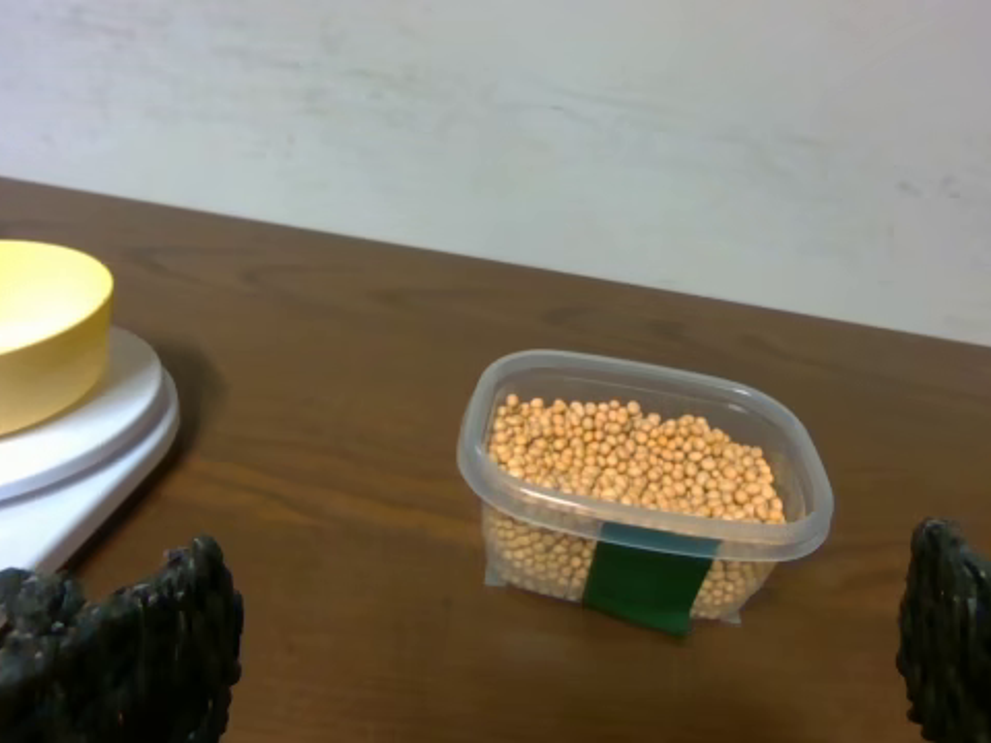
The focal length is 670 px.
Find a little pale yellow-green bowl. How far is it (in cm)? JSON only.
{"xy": [7, 298], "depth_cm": 32.4}
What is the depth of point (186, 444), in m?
0.353
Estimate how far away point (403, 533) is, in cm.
32.1
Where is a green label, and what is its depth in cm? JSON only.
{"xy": [643, 580], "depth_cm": 27.8}
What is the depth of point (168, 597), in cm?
8.3
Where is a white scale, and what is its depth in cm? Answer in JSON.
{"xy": [11, 496], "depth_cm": 27.1}
